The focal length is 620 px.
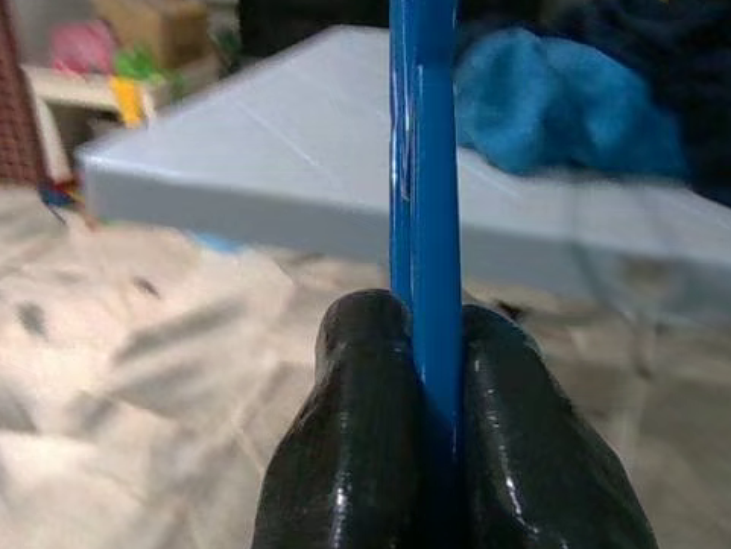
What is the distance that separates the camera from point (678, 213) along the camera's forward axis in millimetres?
406

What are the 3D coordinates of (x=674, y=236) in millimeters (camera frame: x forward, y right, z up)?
(373, 189, 23)

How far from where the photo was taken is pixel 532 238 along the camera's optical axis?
37.9 centimetres

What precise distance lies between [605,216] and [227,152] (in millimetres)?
260

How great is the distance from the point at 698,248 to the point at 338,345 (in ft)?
1.15

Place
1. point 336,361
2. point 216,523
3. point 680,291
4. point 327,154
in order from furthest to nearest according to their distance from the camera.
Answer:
point 216,523 → point 327,154 → point 680,291 → point 336,361

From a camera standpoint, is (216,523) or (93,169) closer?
(93,169)

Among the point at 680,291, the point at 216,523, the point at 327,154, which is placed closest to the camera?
the point at 680,291

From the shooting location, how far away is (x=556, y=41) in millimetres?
468

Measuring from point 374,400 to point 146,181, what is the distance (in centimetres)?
39.6

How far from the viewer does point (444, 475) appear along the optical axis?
0.07 metres

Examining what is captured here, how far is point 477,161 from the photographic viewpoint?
1.515ft

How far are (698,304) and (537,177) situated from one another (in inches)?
5.47

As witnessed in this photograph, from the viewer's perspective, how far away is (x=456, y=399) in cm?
7.1

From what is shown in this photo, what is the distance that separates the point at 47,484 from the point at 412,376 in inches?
46.46

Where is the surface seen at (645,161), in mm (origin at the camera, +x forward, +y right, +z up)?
(465, 213, 86)

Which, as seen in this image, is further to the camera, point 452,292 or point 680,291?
point 680,291

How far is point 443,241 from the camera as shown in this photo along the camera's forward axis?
0.281 ft

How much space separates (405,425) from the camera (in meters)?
0.06

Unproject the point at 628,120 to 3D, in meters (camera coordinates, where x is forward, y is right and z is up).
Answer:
(0.451, 0.194, 0.113)

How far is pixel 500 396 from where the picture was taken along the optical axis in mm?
66
